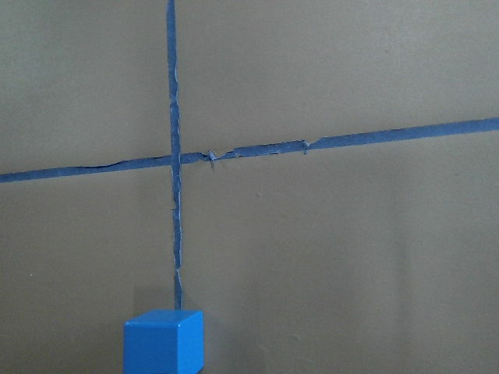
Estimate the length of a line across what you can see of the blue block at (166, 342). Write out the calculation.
Actual size ≈ 6.7 cm
Opposite edges: (124, 342), (203, 342)
Apparent size = 203 - 124 = 79 px
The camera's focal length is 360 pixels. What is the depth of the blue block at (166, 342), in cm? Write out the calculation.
Depth = focal length · actual size / apparent size = 360 · 6.7 / 79 = 30.5 cm
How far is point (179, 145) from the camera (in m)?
0.353
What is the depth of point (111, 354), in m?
0.347
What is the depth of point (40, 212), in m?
0.384
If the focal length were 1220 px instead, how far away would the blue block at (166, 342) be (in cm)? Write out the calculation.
Depth = focal length · actual size / apparent size = 1220 · 6.7 / 79 = 103.5 cm
